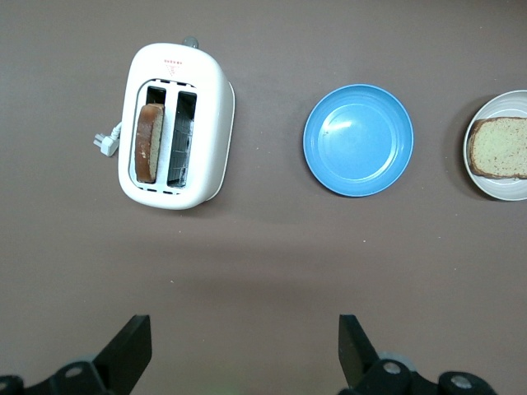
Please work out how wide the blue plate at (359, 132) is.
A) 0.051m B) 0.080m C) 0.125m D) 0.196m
D
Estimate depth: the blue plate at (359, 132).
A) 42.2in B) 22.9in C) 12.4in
B
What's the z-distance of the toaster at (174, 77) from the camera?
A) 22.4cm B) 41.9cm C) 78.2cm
B
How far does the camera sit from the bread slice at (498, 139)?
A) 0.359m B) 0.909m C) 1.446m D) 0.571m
D
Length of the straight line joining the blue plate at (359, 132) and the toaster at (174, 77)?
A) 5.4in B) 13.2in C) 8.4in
B
